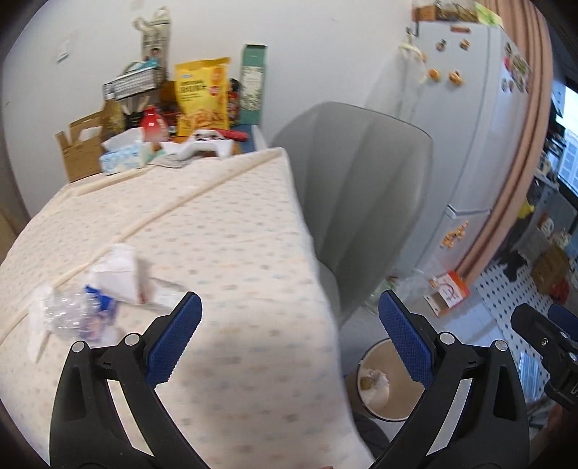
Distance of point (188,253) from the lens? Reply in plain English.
The distance from the camera to point (188,253) is 10.8 in.
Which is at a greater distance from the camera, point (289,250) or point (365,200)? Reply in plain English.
Of the pair point (289,250) and point (365,200), the one farther out is point (365,200).
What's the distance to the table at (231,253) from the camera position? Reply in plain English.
Seen from the camera, the table at (231,253) lies at a depth of 11.2 in.
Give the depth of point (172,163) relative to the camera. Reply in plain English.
The distance from the camera to point (172,163) is 19.3 in.
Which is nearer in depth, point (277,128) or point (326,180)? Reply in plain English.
Of point (277,128) and point (326,180), the one in front from the camera's view is point (326,180).
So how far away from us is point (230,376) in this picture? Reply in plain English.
Relative to the camera, point (230,376) sits at a depth of 6.4 in.
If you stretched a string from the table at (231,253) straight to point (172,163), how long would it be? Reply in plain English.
Between the table at (231,253) and point (172,163), the distance is 14.2 in.
